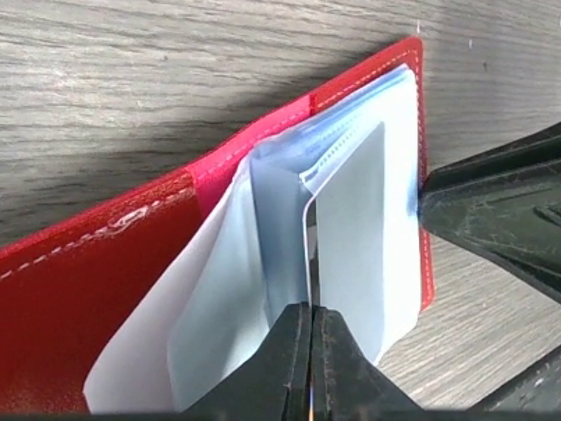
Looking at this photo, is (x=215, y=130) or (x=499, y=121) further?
(x=499, y=121)

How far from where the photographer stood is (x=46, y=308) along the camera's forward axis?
0.386 ft

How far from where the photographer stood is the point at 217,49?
0.469 ft

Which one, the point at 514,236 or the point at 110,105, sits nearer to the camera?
the point at 110,105

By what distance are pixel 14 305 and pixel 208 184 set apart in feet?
0.158

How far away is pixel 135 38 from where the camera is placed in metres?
0.128

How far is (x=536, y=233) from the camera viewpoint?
18.3cm

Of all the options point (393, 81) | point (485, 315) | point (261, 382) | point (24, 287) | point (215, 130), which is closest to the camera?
point (261, 382)

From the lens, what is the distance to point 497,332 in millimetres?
300

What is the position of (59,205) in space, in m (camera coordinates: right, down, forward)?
(-0.045, -0.001, 0.125)

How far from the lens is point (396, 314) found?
0.635ft

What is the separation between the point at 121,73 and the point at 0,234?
0.040 m

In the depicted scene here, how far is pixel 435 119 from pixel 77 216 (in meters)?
0.136

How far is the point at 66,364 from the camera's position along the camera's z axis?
122 mm

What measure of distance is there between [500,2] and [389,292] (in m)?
0.122

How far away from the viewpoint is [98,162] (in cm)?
12.9

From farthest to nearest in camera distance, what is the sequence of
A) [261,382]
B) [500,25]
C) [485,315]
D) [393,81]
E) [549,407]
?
[549,407], [485,315], [500,25], [393,81], [261,382]

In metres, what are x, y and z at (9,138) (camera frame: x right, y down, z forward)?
(-0.050, -0.013, 0.115)

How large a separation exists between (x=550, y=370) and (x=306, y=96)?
0.304 meters

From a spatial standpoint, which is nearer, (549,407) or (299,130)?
(299,130)

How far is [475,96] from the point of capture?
0.229 m

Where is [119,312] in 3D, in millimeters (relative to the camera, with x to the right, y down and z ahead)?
(-34, 22, 129)

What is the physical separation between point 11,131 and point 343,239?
0.274 ft
